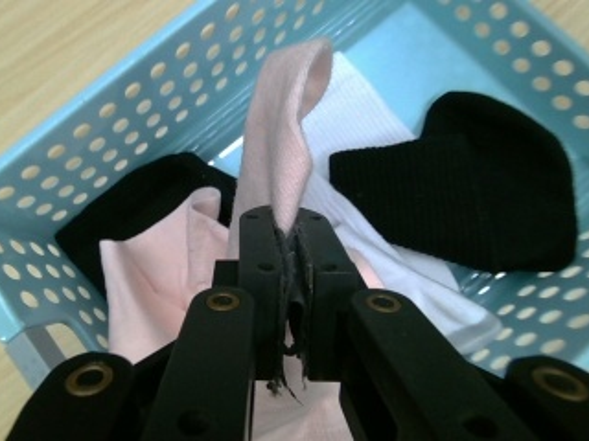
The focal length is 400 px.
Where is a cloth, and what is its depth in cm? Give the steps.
Location: (462, 192)
Endpoints: (372, 148), (575, 212)
Span in the image = √((575 - 372)² + (212 - 148)²) = 213 px
Physical span ≈ 10.6 cm
Depth = focal length × physical span / span in the image = 400 × 10.6 / 213 = 19.9 cm
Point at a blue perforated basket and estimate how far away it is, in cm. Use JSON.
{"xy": [161, 107], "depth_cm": 21.0}
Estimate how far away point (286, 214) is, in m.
0.113
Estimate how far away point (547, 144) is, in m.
0.204
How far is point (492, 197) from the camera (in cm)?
21.3
